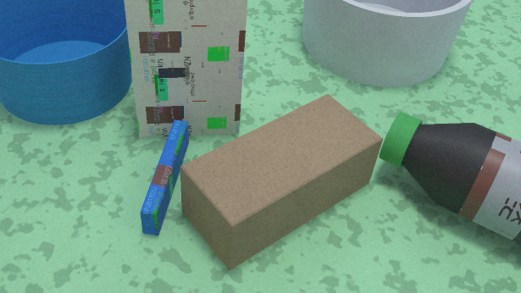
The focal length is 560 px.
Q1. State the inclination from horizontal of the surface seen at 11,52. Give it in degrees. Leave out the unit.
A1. 85

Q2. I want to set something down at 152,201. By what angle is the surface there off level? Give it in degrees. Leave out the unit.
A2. 0

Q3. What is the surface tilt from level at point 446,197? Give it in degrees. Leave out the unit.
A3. 84

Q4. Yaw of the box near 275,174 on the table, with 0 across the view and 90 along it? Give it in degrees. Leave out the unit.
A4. 38

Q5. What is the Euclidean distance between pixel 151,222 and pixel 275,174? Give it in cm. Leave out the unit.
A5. 7

